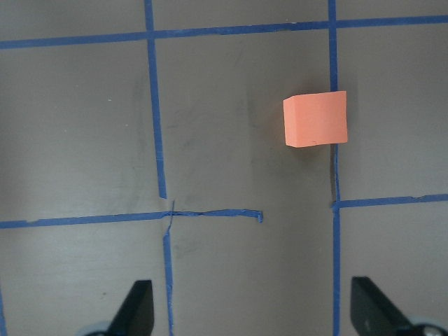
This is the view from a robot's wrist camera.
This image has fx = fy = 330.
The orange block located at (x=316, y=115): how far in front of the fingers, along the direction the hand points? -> It's 0.228 meters.
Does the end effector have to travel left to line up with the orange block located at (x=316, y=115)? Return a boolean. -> False
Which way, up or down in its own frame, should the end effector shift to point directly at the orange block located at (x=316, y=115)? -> You'd move up.
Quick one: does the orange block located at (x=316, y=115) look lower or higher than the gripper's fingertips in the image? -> The orange block located at (x=316, y=115) is higher in the image.
